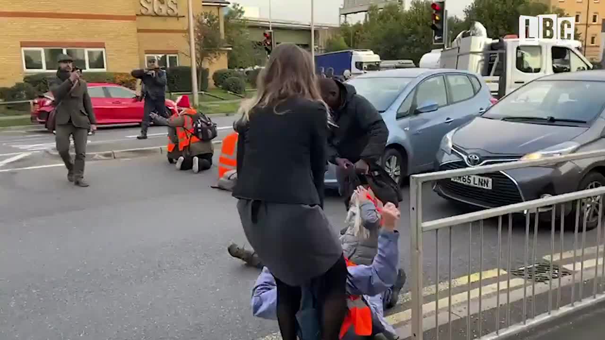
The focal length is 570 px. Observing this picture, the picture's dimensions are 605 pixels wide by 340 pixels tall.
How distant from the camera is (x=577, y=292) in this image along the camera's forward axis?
148 inches

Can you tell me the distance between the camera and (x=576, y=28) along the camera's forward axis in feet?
219

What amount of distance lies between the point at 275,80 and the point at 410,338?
5.84ft

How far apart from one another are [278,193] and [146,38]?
100 feet

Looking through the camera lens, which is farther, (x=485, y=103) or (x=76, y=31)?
(x=76, y=31)

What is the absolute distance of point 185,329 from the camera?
379cm

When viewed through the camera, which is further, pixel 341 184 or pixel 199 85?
pixel 199 85

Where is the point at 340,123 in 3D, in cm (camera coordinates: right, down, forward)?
(29, -36, 440)

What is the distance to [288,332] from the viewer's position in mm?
3018

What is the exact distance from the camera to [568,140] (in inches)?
231

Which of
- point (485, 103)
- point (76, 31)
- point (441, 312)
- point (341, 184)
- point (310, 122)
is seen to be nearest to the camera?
point (310, 122)

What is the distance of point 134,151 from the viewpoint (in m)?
11.8

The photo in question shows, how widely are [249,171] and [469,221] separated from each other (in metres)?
1.26

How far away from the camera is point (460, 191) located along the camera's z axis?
5.89 metres

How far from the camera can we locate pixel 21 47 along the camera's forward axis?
25297 millimetres

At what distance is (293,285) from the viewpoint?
284cm

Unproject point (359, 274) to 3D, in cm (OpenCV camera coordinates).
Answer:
(30, 56, 302)

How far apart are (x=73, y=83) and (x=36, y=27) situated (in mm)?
19935

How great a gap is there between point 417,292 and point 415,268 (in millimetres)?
144

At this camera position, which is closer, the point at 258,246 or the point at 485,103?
the point at 258,246

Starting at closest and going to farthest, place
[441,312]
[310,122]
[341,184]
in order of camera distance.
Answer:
[310,122] → [441,312] → [341,184]

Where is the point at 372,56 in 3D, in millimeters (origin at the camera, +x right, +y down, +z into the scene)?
(3211, -5214, 26156)

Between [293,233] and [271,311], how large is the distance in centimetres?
74
